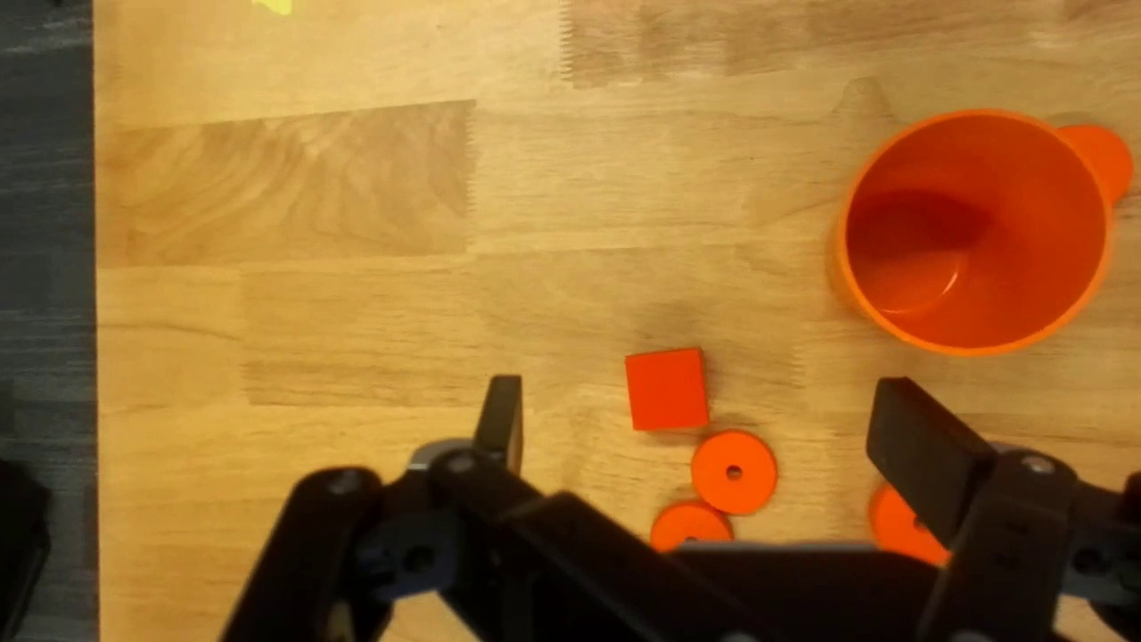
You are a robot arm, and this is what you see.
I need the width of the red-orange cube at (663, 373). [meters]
0.03 m
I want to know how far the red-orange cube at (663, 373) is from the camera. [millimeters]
The red-orange cube at (663, 373) sits about 277 mm away.
